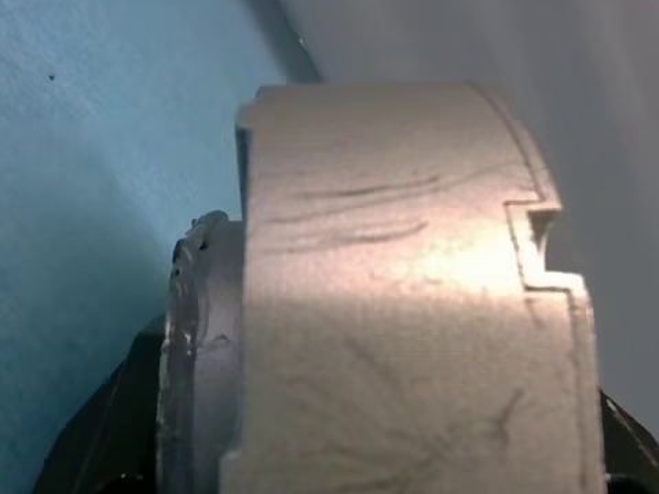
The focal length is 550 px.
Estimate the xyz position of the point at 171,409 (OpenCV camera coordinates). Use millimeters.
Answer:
(-20, 20, 65)

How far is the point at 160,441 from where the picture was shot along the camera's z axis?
0.209ft

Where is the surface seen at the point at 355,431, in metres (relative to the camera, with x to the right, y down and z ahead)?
(0.003, 0.019, 0.055)

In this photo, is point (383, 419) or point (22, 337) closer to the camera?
point (383, 419)

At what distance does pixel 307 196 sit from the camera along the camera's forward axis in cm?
6.4

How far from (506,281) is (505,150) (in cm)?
1.9

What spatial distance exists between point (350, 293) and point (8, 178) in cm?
7.4

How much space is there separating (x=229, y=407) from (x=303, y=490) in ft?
0.050

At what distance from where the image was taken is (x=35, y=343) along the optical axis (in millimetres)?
83

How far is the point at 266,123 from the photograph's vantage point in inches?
2.81

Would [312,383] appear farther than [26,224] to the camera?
No

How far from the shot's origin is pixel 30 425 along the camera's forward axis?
7.5cm

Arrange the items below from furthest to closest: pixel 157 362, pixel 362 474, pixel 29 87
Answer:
pixel 29 87, pixel 157 362, pixel 362 474

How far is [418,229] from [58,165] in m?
0.084

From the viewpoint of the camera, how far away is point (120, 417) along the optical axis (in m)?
0.068

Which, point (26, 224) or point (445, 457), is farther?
point (26, 224)

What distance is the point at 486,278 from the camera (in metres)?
0.062

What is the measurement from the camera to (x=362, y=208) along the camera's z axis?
6.4cm

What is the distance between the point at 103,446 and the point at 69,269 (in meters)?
0.045

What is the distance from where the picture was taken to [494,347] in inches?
2.34

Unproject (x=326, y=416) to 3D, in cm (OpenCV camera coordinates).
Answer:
(0.0, 1.8, 5.5)

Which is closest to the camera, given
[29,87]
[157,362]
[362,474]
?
[362,474]
